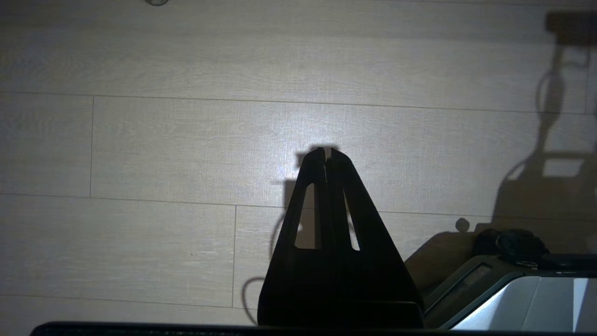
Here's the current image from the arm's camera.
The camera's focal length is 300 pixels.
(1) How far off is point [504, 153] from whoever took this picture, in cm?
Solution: 55.6 cm
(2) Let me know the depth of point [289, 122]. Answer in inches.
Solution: 22.3 in
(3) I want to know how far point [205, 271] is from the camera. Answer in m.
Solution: 0.575 m
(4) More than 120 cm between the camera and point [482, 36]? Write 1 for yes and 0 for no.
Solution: 0
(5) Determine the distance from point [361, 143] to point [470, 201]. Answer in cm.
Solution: 22.9 cm
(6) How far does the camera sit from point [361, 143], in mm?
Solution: 563 mm
